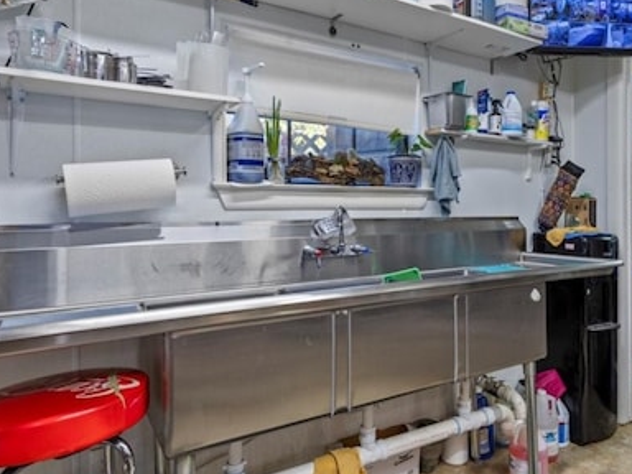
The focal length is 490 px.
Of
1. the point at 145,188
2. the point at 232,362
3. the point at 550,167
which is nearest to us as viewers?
the point at 232,362

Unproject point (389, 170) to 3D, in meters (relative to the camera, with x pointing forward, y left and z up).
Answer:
(2.33, -0.36, 0.32)

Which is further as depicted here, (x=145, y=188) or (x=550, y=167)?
(x=550, y=167)

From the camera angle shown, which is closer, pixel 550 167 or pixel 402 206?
pixel 402 206

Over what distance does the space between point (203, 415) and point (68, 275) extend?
0.66m

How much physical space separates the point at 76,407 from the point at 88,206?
673 millimetres

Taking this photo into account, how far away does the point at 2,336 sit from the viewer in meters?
1.09

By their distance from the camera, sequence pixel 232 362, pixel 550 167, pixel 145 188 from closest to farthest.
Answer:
pixel 232 362, pixel 145 188, pixel 550 167

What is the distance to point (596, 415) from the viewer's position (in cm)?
249

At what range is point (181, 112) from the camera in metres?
1.92

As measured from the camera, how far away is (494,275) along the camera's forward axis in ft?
5.90

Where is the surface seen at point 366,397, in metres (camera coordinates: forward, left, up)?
(1.61, -0.17, -0.52)

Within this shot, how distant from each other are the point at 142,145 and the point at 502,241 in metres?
1.79

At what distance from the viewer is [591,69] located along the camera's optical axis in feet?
9.11

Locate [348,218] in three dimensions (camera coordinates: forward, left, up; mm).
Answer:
(2047, -142, 80)

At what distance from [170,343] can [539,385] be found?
6.55 feet

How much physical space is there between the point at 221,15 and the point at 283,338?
1.30m

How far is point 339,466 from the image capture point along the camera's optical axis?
5.89 ft

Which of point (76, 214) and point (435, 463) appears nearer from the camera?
point (76, 214)

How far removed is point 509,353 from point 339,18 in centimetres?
163

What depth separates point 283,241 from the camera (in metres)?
1.99

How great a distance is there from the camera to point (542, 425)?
2.32m

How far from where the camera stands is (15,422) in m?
1.13
